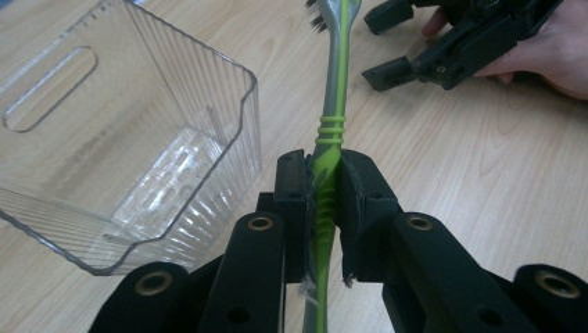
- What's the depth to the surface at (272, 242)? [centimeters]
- Roughly 6.6 centimeters.
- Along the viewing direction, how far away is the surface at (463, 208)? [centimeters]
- Looks like 23.2 centimeters.
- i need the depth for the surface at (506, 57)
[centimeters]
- 21.8 centimeters or so.
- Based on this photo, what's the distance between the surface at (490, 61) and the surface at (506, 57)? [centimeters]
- ~1.6 centimeters
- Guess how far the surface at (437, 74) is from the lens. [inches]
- Roughly 8.7 inches from the viewpoint.
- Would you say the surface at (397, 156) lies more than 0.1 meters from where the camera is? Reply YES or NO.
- YES
